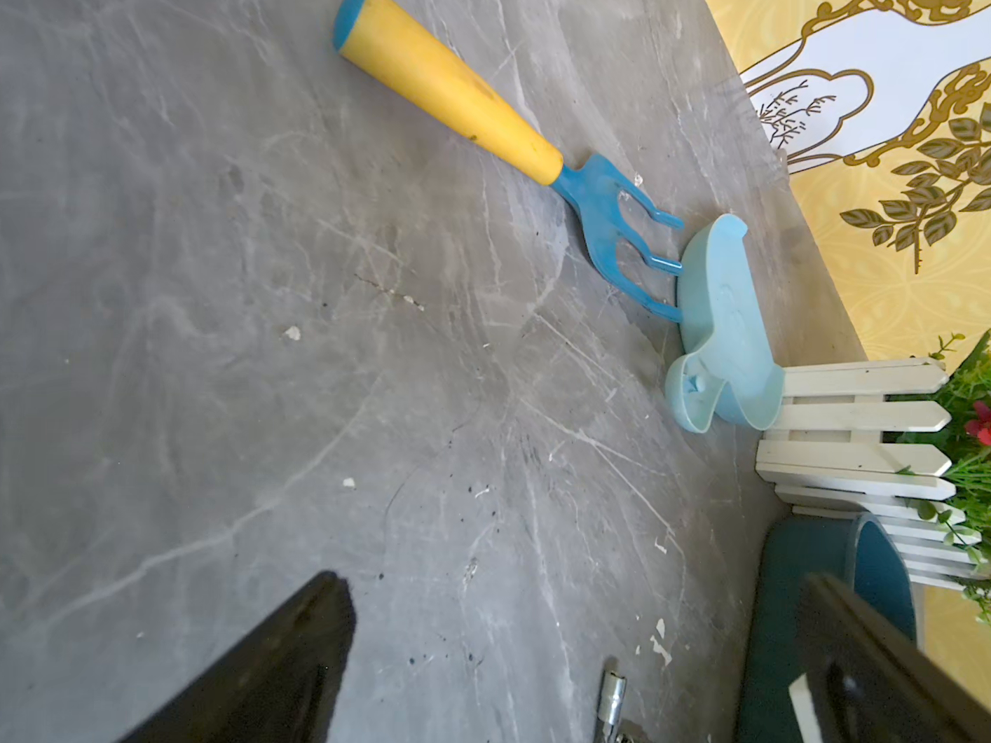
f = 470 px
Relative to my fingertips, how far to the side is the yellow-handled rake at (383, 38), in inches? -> The off-center distance of the yellow-handled rake at (383, 38) from the gripper centerline is 2.5 in to the left.
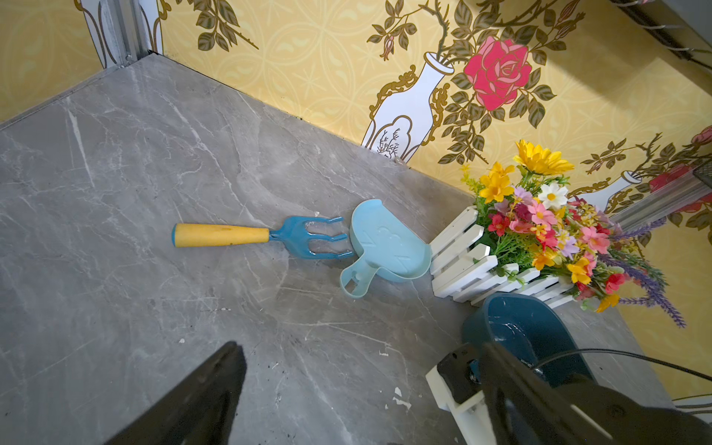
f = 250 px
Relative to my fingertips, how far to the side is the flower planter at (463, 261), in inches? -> The off-center distance of the flower planter at (463, 261) from the gripper centerline is 5.9 in to the right.
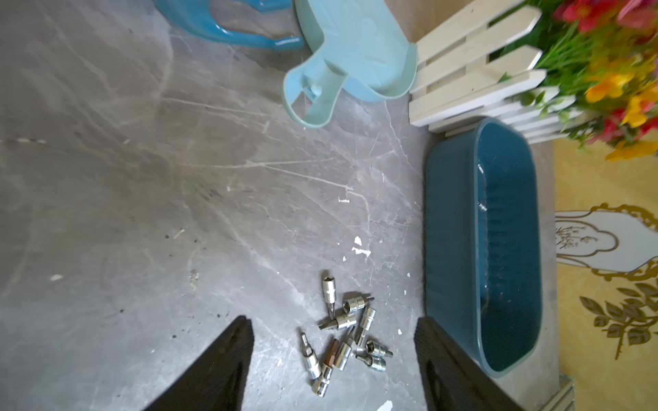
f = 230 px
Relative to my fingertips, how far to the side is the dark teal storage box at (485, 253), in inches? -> The off-center distance of the dark teal storage box at (485, 253) from the gripper centerline is 9.1 in to the right.
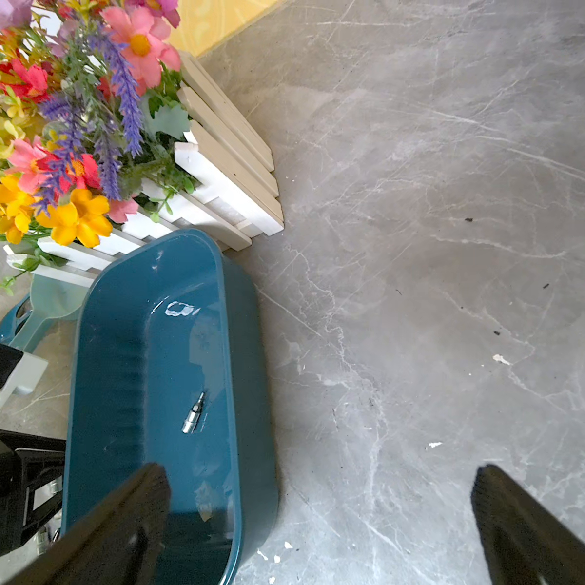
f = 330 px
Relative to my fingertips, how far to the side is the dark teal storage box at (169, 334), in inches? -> The off-center distance of the dark teal storage box at (169, 334) from the gripper centerline is 5.9 in to the left.
